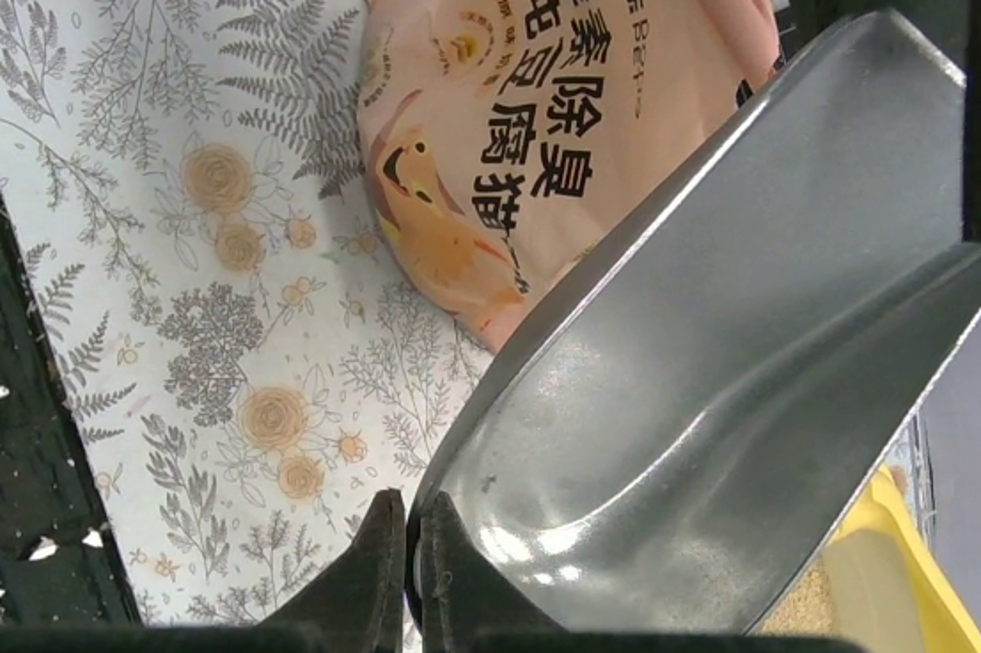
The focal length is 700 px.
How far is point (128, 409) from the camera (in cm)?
40.4
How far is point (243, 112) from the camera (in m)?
0.41
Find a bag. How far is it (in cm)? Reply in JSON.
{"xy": [531, 105], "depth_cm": 29.6}
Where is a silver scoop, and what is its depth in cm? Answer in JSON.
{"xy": [689, 414], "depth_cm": 15.5}
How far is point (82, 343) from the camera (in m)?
0.39
